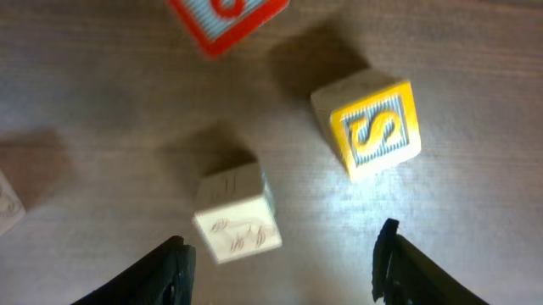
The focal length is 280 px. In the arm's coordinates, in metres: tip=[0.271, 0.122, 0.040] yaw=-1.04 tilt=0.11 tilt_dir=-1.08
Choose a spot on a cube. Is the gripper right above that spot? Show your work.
Cube: at (13, 217)
Where the gripper would land: (263, 213)
Gap right in the picture ≈ -0.117 m
Gap up in the picture ≈ -0.012 m
Picture right, in the arm's axes = (cos(yaw), sin(yaw)) = (cos(-1.04), sin(-1.04)) = (0.506, -0.862)
Picture up, in the arm's axes = (-sin(yaw), cos(yaw)) = (0.862, 0.506)
Move = gap right × picture right + gap up × picture up = -0.117 × (0.506, -0.862) + (-0.012) × (0.862, 0.506) = (-0.070, 0.095) m
Target = tip + move = (0.271, 0.122) + (-0.070, 0.095) = (0.201, 0.217) m
Distance to move = √((-0.070)² + 0.095²) = 0.118 m
Lined up (within 0.02 m)? 0.118 ≥ 0.02, so no
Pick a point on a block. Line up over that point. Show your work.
Block: at (365, 105)
Where the gripper would land: (263, 213)
Gap right in the picture ≈ 0.036 m
Gap up in the picture ≈ 0.045 m
Picture right, in the arm's axes = (cos(yaw), sin(yaw)) = (cos(-1.04), sin(-1.04)) = (0.506, -0.862)
Picture up, in the arm's axes = (-sin(yaw), cos(yaw)) = (0.862, 0.506)
Move = gap right × picture right + gap up × picture up = 0.036 × (0.506, -0.862) + 0.045 × (0.862, 0.506) = (0.057, -0.008) m
Target = tip + move = (0.271, 0.122) + (0.057, -0.008) = (0.328, 0.114) m
Distance to move = √(0.057² + (-0.008)²) = 0.058 m
Lined up already (within 0.02 m)? 0.058 ≥ 0.02, so no
